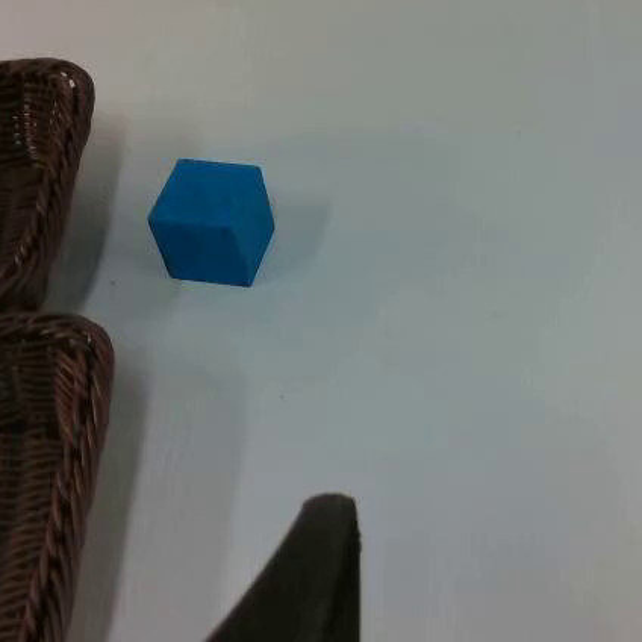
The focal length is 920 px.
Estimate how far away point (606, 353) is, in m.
0.475
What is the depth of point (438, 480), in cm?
43.4
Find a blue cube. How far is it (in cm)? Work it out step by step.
Location: (212, 221)
Endpoints: (204, 282), (218, 162)
Span in pixels = sqrt((218 - 204)^2 + (282 - 162)^2) = 121 px
Physical span ≈ 6.8 cm
Depth = focal length * physical span / span in pixels = 920 * 6.8 / 121 = 51.7 cm
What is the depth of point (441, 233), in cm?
53.8
